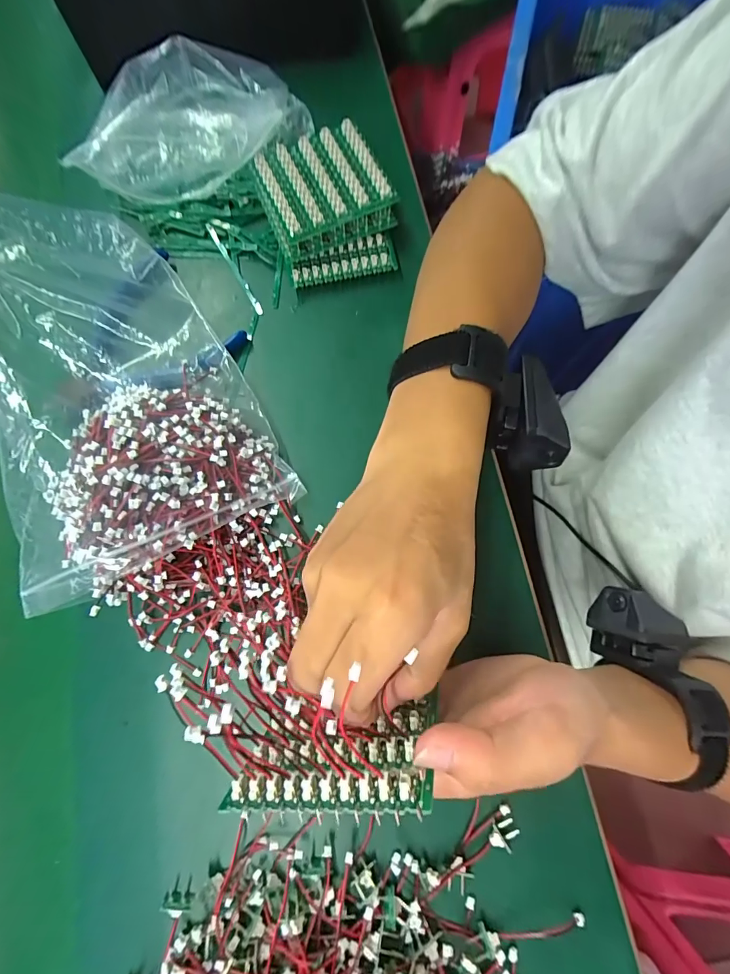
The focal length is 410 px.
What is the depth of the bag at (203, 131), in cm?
31.8
